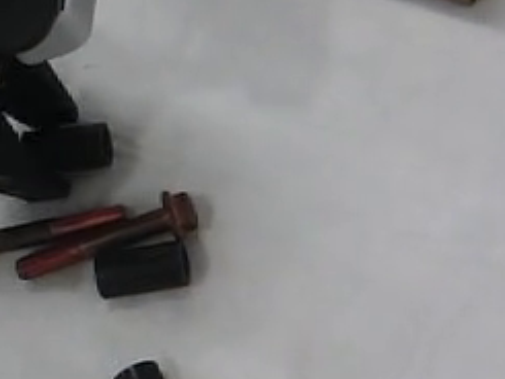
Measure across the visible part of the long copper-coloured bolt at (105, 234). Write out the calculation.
Actual size ≈ 6.8 cm
Opposite edges: (24, 258), (194, 209)
Size in the image = √((194 − 24)² + (258 − 209)²) = 177 px
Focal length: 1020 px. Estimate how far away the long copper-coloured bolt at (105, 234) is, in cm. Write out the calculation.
Distance from the camera = focal length × actual size / size in the image = 1020 × 6.8 / 177 = 39.2 cm
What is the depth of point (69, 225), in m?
0.387
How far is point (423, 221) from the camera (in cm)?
36.6
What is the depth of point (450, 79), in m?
0.377
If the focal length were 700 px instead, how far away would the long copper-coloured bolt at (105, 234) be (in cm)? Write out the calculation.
Distance from the camera = focal length × actual size / size in the image = 700 × 6.8 / 177 = 26.9 cm
